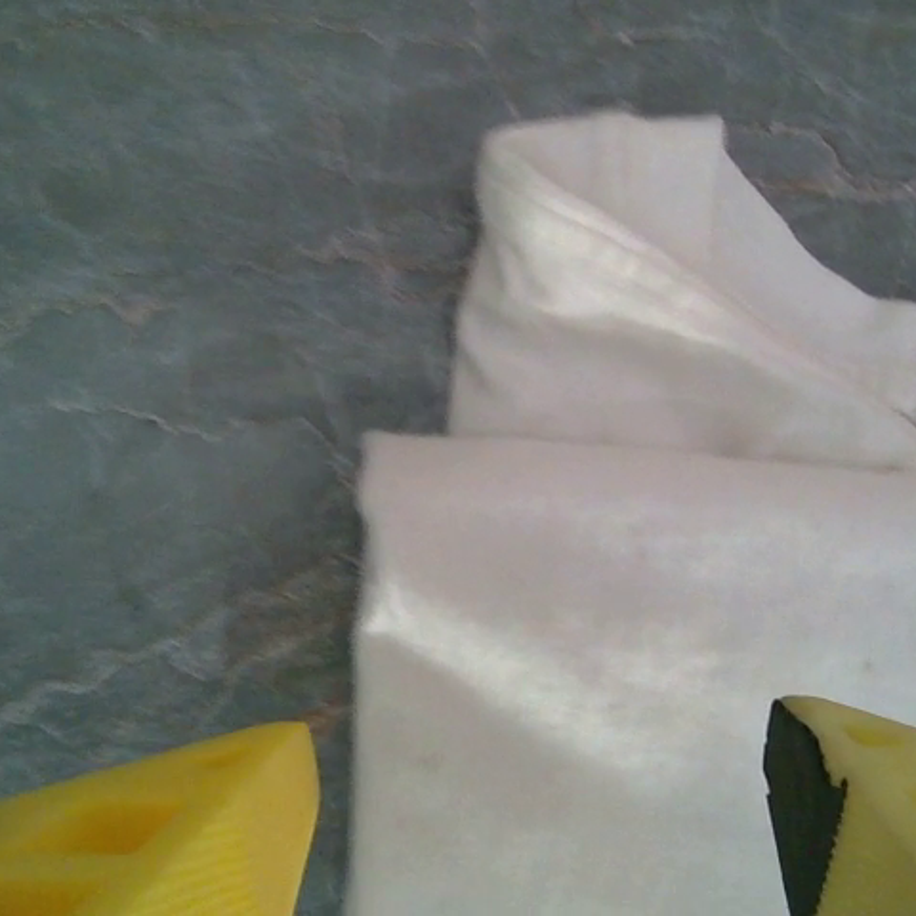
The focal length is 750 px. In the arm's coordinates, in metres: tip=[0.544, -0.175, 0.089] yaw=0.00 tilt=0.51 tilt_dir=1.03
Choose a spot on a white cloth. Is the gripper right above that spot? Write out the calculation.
White cloth: at (590, 615)
Going straight down, the gripper lands at: (467, 639)
Offset right in the picture ≈ 0.023 m
Offset up in the picture ≈ 0.004 m
Picture right, in the arm's axes = (cos(yaw), sin(yaw)) = (cos(0.00), sin(0.00)) = (1.000, 0.000)
Picture up, in the arm's axes = (-sin(yaw), cos(yaw)) = (0.000, 1.000)
Move = offset right × picture right + offset up × picture up = 0.023 × (1.000, 0.000) + 0.004 × (0.000, 1.000) = (0.023, 0.004) m
Target = tip + move = (0.544, -0.175) + (0.023, 0.004) = (0.567, -0.171) m
Length of the move = √(0.023² + 0.004²) = 0.023 m
Lined up (within 0.02 m)? 0.023 ≥ 0.02, so no
